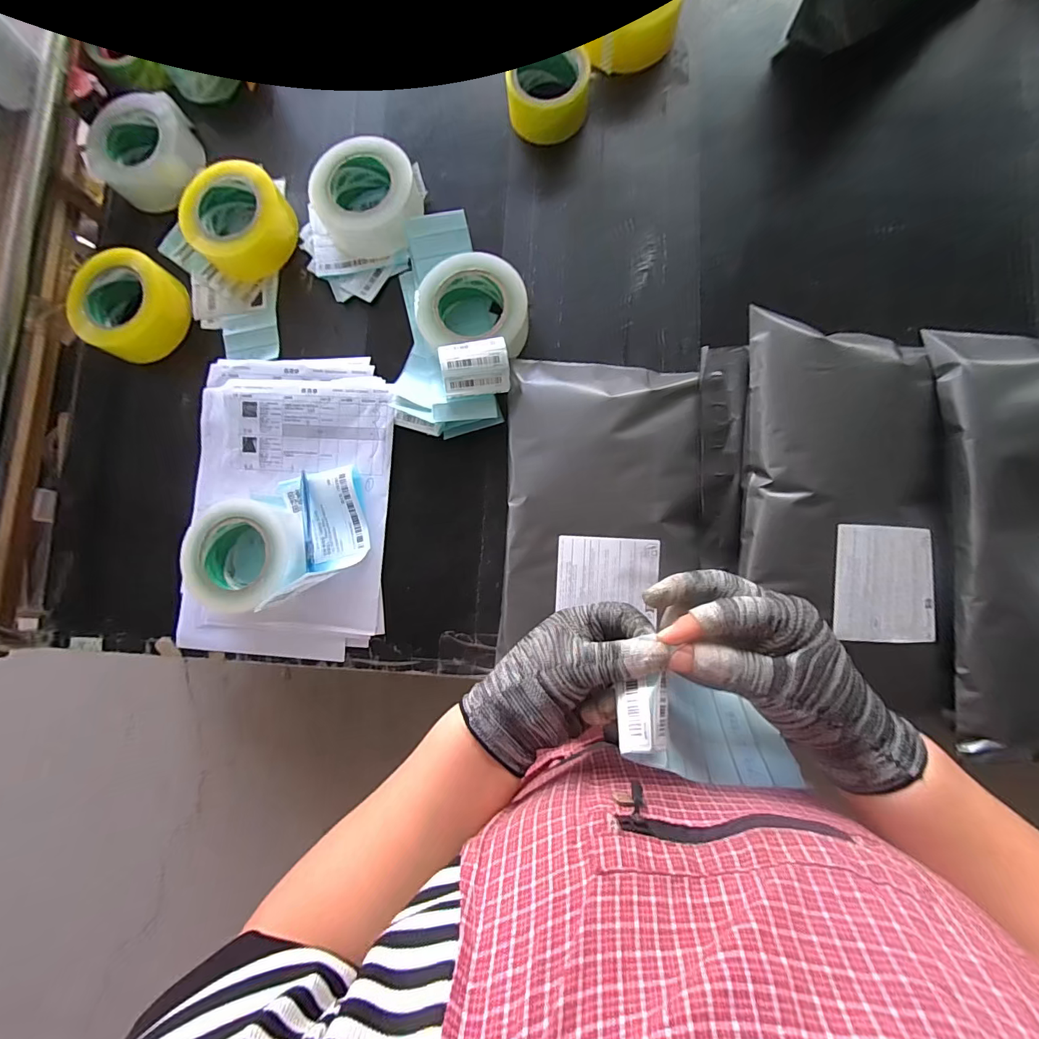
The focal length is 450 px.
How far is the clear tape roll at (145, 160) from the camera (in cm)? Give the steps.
Endpoints: (98, 112), (189, 182)
Real size ≈ 15.1 cm
Size in the image = √((189 - 98)² + (182 - 112)²) = 115 px
Distance from the camera = focal length · real size / size in the image = 450 · 15.1 / 115 = 59.1 cm
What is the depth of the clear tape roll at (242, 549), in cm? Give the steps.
Endpoints: (179, 557), (304, 557)
Real size ≈ 14.2 cm
Size in the image = 304 - 179 = 125 px
Distance from the camera = focal length · real size / size in the image = 450 · 14.2 / 125 = 51.1 cm
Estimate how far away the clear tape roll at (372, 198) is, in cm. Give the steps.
Endpoints: (367, 135), (367, 261)
Real size ≈ 15.2 cm
Size in the image = 261 - 135 = 126 px
Distance from the camera = focal length · real size / size in the image = 450 · 15.2 / 126 = 54.3 cm
